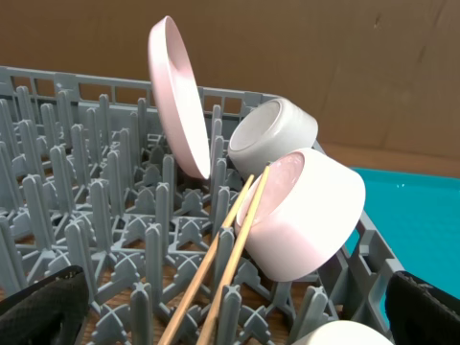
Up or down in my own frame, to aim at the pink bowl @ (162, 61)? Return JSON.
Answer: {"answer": "up"}
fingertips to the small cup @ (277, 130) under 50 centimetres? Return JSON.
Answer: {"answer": true}
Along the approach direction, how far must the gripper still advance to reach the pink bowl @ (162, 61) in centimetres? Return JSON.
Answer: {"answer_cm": 22.3}
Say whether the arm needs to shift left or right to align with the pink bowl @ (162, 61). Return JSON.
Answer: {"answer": "left"}
